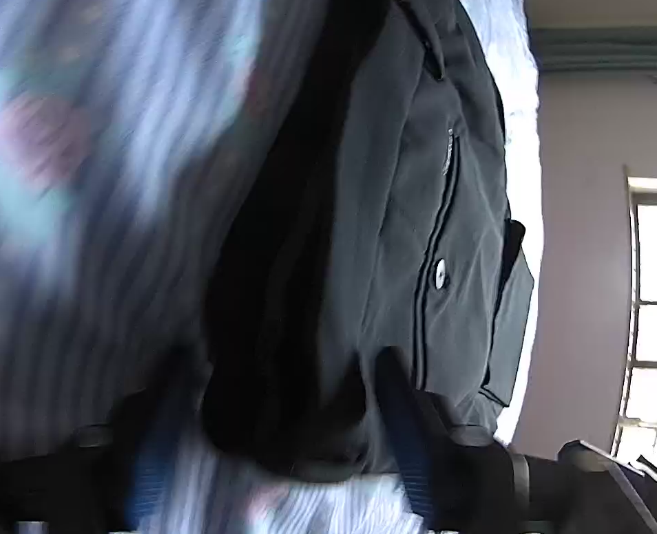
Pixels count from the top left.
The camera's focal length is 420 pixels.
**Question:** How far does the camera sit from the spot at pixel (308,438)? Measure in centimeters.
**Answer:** 9.7

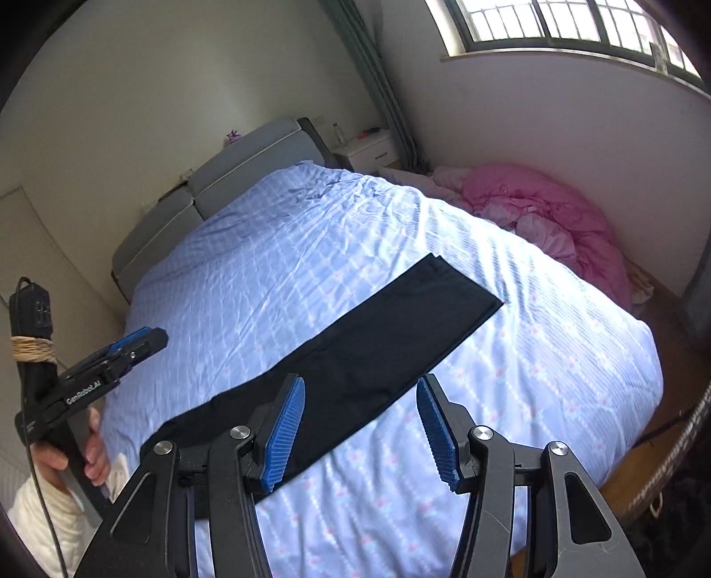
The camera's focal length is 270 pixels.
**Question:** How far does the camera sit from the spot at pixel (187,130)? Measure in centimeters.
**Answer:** 134.6

